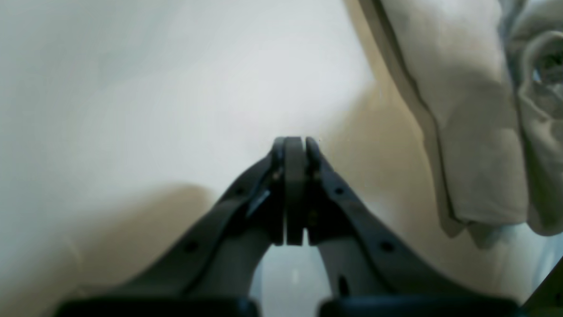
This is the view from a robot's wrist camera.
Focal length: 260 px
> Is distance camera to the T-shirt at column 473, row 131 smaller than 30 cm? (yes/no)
Yes
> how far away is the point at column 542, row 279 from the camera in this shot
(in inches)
It's 8.3 in away.
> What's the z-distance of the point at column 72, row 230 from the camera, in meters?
Maybe 0.138 m.
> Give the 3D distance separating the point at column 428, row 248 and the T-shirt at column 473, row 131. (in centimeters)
Roughly 9.2 cm in a straight line.
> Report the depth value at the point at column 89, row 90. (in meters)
Looks like 0.145 m.
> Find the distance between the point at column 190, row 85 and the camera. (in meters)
0.157 m or so.
